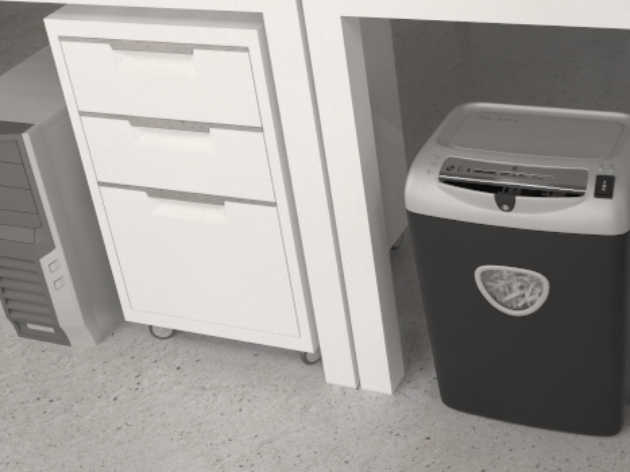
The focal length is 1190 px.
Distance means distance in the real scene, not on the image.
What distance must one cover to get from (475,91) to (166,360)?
1.21 meters

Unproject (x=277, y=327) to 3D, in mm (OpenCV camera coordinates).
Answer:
(-64, 155, 2044)

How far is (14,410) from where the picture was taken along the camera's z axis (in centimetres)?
212

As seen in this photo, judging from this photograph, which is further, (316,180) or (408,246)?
(408,246)

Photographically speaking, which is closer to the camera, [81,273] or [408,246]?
[81,273]

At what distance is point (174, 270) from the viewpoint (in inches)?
81.9

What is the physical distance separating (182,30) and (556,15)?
580 millimetres

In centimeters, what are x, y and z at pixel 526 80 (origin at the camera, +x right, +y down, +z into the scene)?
(54, -39, 301)

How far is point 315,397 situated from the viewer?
2.03 meters

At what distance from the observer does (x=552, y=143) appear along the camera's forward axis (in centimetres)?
172

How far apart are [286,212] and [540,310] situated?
43 cm

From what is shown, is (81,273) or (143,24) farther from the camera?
(81,273)

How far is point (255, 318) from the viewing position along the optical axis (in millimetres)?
2057

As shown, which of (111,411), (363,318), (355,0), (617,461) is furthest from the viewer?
(111,411)

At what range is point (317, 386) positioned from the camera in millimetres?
2058

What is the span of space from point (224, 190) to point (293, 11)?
1.18ft

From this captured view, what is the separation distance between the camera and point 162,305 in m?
2.14

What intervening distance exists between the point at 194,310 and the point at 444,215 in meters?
0.58

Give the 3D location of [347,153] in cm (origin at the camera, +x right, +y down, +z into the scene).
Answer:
(5, -12, 178)

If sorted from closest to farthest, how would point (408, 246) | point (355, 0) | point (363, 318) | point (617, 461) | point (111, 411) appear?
point (355, 0) < point (617, 461) < point (363, 318) < point (111, 411) < point (408, 246)

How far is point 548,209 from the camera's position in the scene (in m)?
1.64

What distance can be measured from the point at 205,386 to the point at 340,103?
0.63 meters

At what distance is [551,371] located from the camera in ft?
5.88
